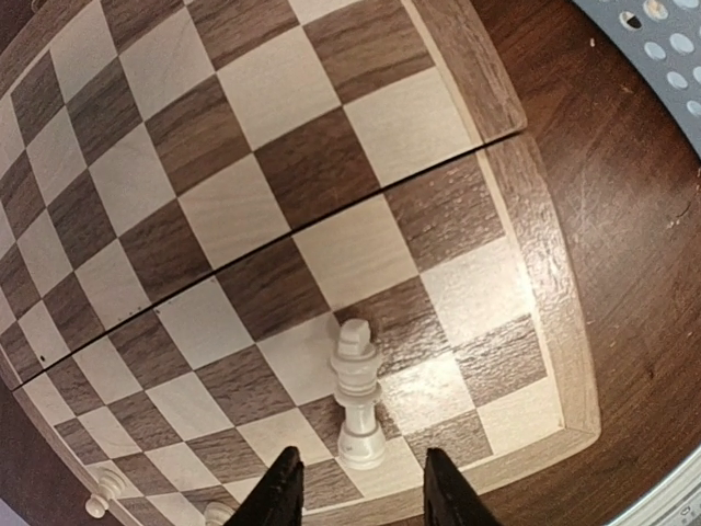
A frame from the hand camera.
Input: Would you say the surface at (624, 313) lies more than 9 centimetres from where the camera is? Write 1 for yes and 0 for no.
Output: 1
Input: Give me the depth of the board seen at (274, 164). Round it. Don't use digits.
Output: eleven centimetres
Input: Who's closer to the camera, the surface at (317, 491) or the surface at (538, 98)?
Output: the surface at (538, 98)
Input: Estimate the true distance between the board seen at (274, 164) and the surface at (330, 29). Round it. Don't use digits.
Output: five centimetres
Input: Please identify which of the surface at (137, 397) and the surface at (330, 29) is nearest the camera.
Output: the surface at (330, 29)
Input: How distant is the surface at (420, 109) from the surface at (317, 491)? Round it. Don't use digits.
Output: sixteen centimetres
